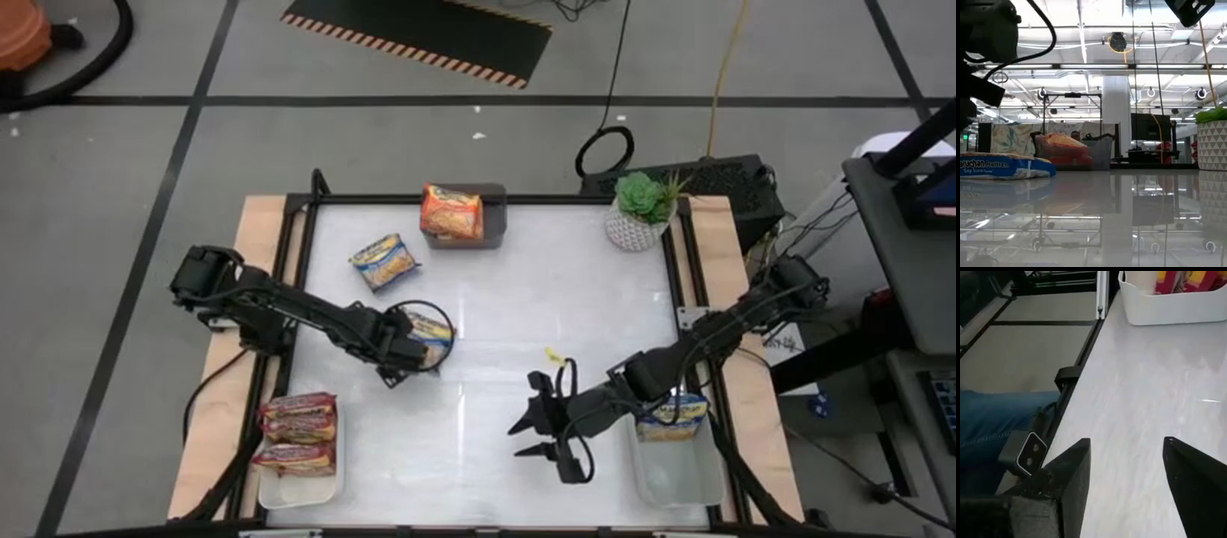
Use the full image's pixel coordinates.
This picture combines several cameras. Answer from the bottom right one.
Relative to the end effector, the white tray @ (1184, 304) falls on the right.
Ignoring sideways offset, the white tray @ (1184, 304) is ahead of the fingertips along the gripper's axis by 314 millimetres.
